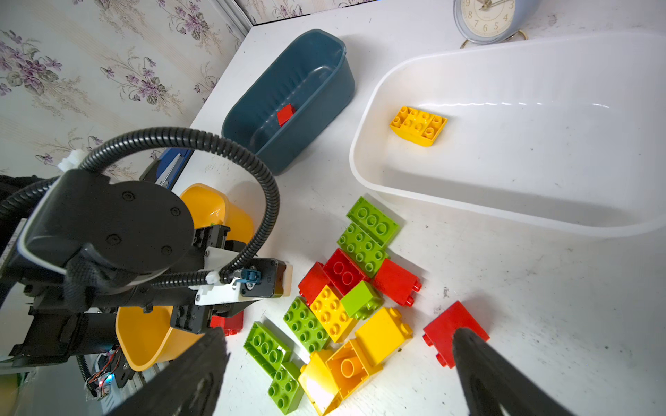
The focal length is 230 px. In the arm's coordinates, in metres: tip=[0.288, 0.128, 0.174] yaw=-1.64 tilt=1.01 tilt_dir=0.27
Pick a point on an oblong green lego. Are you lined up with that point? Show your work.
Oblong green lego: at (380, 227)
Spot straight below the gripper: (407, 333)
Error right in the image ≈ -0.021 m
Error up in the image ≈ 0.104 m
Image right, in the arm's axes = (cos(yaw), sin(yaw)) = (cos(-1.64), sin(-1.64)) = (-0.069, -0.998)
Image up, in the arm's axes = (-sin(yaw), cos(yaw)) = (0.998, -0.069)
Move = error right × image right + error up × image up = -0.021 × (-0.069, -0.998) + 0.104 × (0.998, -0.069) = (0.105, 0.014) m
Goal = tip + move = (0.288, 0.128) + (0.105, 0.014) = (0.393, 0.142) m
Length of the move = √(0.105² + 0.014²) = 0.106 m
Lined up (within 0.02 m)? 0.106 ≥ 0.02, so no
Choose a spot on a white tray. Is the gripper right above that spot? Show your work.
White tray: at (546, 152)
Spot straight below the gripper: (407, 333)
Error right in the image ≈ 0.150 m
Error up in the image ≈ 0.149 m
Image right, in the arm's axes = (cos(yaw), sin(yaw)) = (cos(-1.64), sin(-1.64)) = (-0.069, -0.998)
Image up, in the arm's axes = (-sin(yaw), cos(yaw)) = (0.998, -0.069)
Move = error right × image right + error up × image up = 0.150 × (-0.069, -0.998) + 0.149 × (0.998, -0.069) = (0.138, -0.160) m
Goal = tip + move = (0.288, 0.128) + (0.138, -0.160) = (0.426, -0.032) m
Length of the move = √(0.138² + (-0.160)²) = 0.211 m
Lined up (within 0.02 m)? 0.211 ≥ 0.02, so no
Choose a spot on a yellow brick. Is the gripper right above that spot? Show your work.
Yellow brick: at (385, 332)
Spot straight below the gripper: (407, 333)
Error right in the image ≈ -0.019 m
Error up in the image ≈ 0.001 m
Image right, in the arm's axes = (cos(yaw), sin(yaw)) = (cos(-1.64), sin(-1.64)) = (-0.069, -0.998)
Image up, in the arm's axes = (-sin(yaw), cos(yaw)) = (0.998, -0.069)
Move = error right × image right + error up × image up = -0.019 × (-0.069, -0.998) + 0.001 × (0.998, -0.069) = (0.002, 0.019) m
Goal = tip + move = (0.288, 0.128) + (0.002, 0.019) = (0.290, 0.147) m
Length of the move = √(0.002² + 0.019²) = 0.019 m
Lined up (within 0.02 m)? 0.019 < 0.02, so yes
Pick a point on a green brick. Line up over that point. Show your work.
Green brick: at (304, 324)
Spot straight below the gripper: (407, 333)
Error right in the image ≈ -0.124 m
Error up in the image ≈ 0.008 m
Image right, in the arm's axes = (cos(yaw), sin(yaw)) = (cos(-1.64), sin(-1.64)) = (-0.069, -0.998)
Image up, in the arm's axes = (-sin(yaw), cos(yaw)) = (0.998, -0.069)
Move = error right × image right + error up × image up = -0.124 × (-0.069, -0.998) + 0.008 × (0.998, -0.069) = (0.017, 0.123) m
Goal = tip + move = (0.288, 0.128) + (0.017, 0.123) = (0.305, 0.251) m
Length of the move = √(0.017² + 0.123²) = 0.124 m
Lined up before the move (within 0.02 m)? 0.124 ≥ 0.02, so no
